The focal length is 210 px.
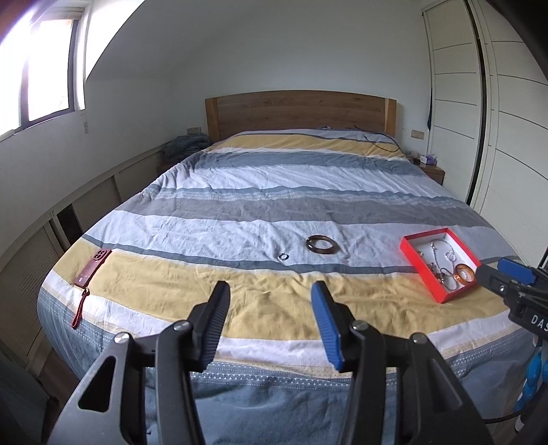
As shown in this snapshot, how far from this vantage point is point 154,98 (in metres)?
1.456

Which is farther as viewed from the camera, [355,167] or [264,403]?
[355,167]

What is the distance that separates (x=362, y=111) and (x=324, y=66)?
55.5cm

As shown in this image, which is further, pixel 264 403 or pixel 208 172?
pixel 208 172

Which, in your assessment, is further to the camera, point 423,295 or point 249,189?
point 249,189

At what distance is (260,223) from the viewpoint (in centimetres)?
60.7

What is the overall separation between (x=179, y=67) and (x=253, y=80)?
83.4 cm

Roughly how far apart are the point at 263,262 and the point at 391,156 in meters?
1.414

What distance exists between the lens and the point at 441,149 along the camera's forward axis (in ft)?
4.760

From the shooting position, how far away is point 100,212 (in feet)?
3.745

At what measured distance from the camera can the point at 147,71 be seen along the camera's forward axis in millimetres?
1222

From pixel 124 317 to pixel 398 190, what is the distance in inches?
40.48

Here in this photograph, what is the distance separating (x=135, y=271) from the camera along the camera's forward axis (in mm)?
439

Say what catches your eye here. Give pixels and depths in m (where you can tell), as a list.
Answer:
- small ring (283, 256)
- wooden headboard (301, 110): 1.681 m
- white wardrobe (507, 120)
- strap (80, 308)
- red tray (409, 253): 0.438 m
- dark brown bangle (322, 244)

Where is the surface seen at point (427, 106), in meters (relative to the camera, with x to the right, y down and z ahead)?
(1.640, -1.293, 1.446)

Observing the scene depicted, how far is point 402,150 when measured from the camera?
1.776m

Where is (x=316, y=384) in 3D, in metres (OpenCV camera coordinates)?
(0.063, 0.213, 0.227)

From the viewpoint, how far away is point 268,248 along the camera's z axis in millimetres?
514
